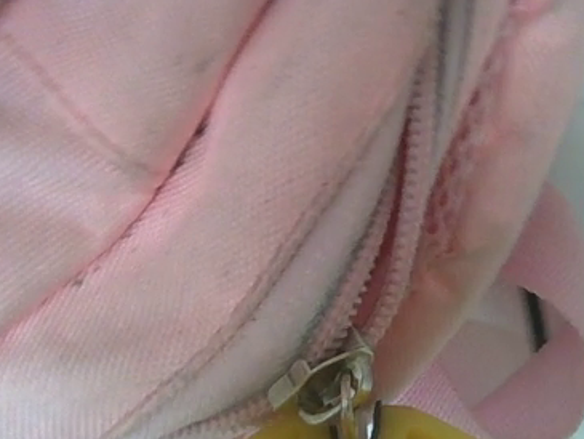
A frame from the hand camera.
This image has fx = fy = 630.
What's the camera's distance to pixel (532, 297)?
Approximately 5.5 inches
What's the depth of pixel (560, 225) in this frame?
Approximately 5.4 inches
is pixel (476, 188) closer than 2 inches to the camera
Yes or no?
No
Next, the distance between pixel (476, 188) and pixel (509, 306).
Approximately 1.5 inches
